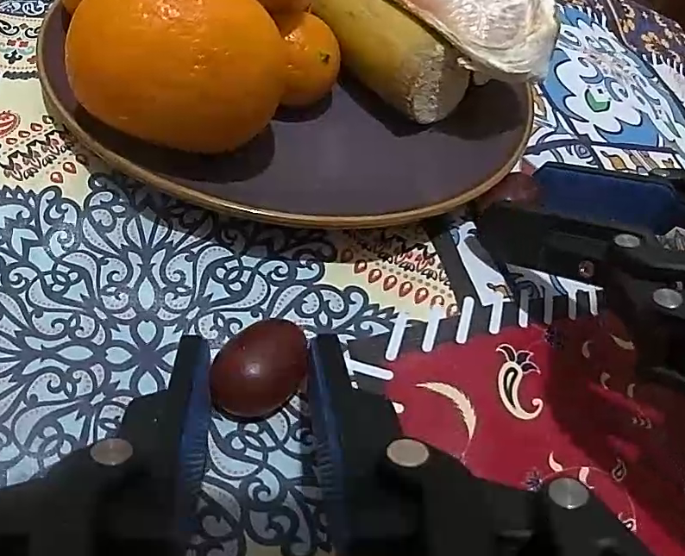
The patterned cloth at <54, 299> — depth in centimetres?
Answer:
12.5 centimeters
With the small dark red fruit at <259, 367> as zero, what's the depth of the brown plate at <349, 170> in centimetres?
Answer:
5.2 centimeters
i need the depth for the spot at <605, 86>
Use centimetres.
Answer:
23.4 centimeters
Compute the depth of the spot at <147, 140> in camera coordinates. Use centimetres.
Answer:
13.0 centimeters
Depth to the spot at <568, 379>, please. Use centimetres.
Answer:
14.3 centimeters
